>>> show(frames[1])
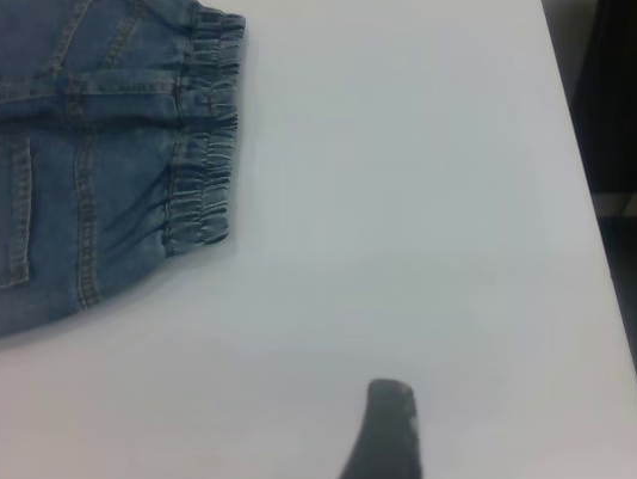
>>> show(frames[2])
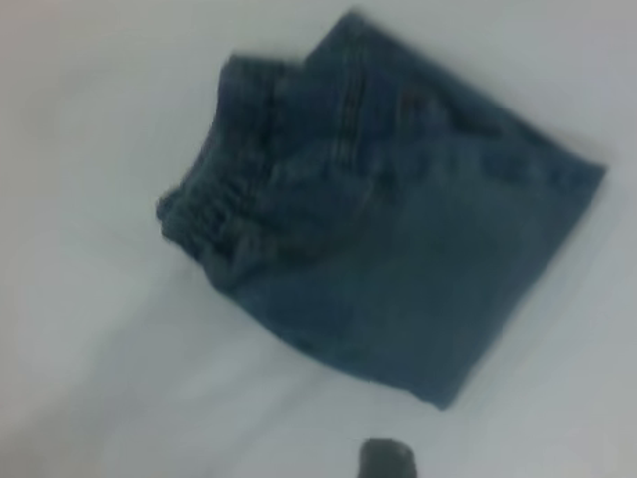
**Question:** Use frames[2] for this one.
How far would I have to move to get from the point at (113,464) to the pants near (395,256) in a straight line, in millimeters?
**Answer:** approximately 252 millimetres

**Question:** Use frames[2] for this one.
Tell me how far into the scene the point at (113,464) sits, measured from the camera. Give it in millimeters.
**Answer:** approximately 592 millimetres

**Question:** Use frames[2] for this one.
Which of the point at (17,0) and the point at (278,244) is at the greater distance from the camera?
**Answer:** the point at (17,0)

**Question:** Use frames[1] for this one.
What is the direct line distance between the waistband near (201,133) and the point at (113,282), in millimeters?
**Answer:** approximately 126 millimetres

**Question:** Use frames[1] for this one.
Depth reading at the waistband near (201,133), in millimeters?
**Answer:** approximately 510 millimetres

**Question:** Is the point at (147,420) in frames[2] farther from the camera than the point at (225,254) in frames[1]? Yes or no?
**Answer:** yes

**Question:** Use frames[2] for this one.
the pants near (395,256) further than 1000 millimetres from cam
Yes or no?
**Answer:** no

